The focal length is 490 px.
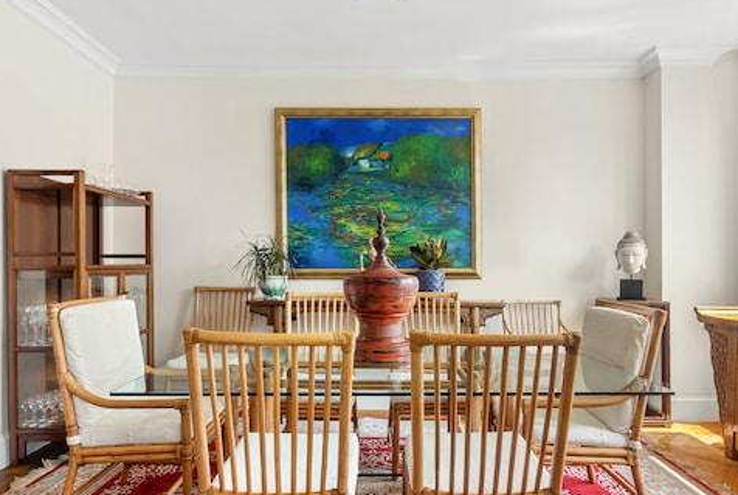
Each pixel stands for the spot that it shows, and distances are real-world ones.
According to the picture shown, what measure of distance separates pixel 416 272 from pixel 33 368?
258 centimetres

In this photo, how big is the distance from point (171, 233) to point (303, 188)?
1.13 m

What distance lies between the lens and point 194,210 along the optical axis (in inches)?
158

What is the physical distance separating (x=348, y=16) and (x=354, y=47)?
0.46 meters

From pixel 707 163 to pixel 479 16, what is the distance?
211 centimetres

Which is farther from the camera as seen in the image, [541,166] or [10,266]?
[541,166]

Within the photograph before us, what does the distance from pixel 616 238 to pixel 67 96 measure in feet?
14.0

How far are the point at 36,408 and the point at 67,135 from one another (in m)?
1.84

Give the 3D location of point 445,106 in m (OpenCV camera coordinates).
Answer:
(0.63, -1.14, 4.04)

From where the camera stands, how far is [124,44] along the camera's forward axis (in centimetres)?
371

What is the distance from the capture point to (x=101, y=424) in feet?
6.48

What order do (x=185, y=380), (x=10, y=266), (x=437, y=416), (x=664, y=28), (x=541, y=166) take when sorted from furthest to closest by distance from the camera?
(x=541, y=166)
(x=664, y=28)
(x=10, y=266)
(x=185, y=380)
(x=437, y=416)

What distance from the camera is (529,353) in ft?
9.10

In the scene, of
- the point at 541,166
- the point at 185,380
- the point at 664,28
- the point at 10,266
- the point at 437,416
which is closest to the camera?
the point at 437,416

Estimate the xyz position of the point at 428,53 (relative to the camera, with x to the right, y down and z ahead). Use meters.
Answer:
(0.46, -1.47, 3.79)

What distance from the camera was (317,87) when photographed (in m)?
4.05

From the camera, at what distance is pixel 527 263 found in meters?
3.99

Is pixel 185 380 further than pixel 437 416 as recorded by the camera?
Yes

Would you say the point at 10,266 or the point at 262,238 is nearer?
the point at 10,266

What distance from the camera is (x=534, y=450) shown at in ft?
5.93

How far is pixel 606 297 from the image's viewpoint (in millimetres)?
3941

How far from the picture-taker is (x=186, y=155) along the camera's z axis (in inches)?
159

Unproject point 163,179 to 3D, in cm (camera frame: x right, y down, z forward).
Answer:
(-167, -55, 403)
